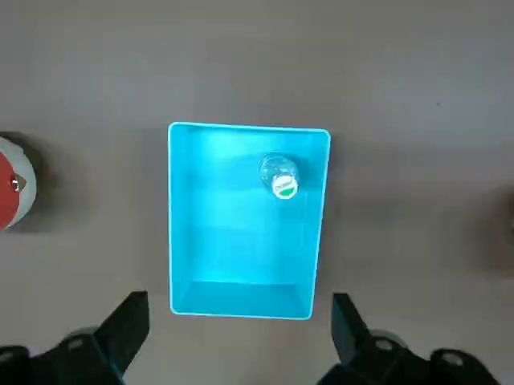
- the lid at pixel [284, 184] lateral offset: 3.8 cm right.
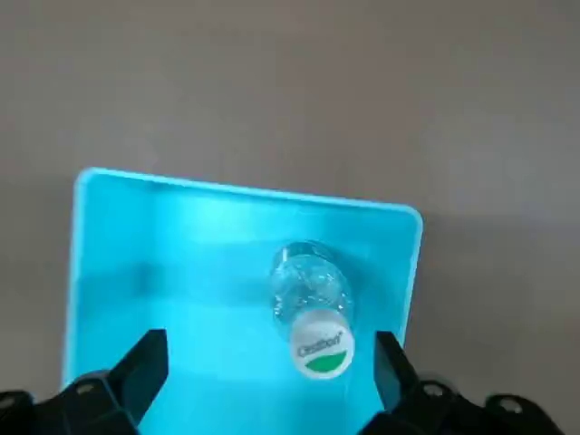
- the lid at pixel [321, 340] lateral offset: 2.3 cm right.
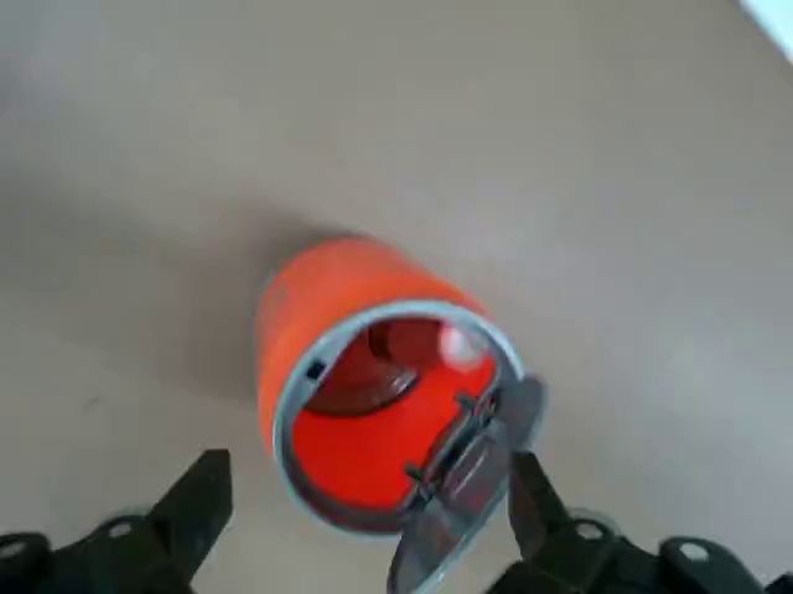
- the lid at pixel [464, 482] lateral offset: 4.1 cm right.
